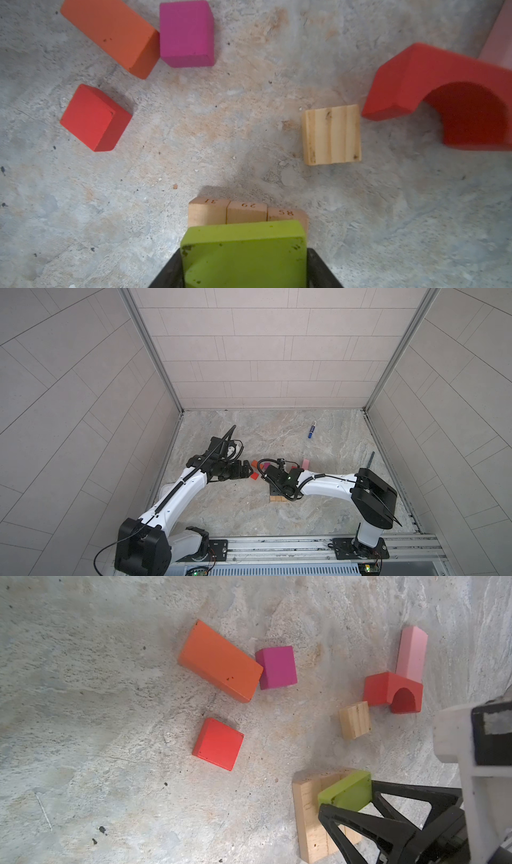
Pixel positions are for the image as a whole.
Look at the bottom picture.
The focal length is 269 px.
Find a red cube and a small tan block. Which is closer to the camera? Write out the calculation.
Red cube: at (217, 742), depth ≈ 20.4 cm
Small tan block: at (354, 718), depth ≈ 27.5 cm
Comparison: 20.4 < 27.5
Answer: red cube
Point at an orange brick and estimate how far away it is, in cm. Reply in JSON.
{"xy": [220, 661], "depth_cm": 20.0}
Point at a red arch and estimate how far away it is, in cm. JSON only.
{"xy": [390, 691], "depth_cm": 27.4}
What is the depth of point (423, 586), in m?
0.33
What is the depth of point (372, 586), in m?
0.29
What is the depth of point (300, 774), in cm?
26.4
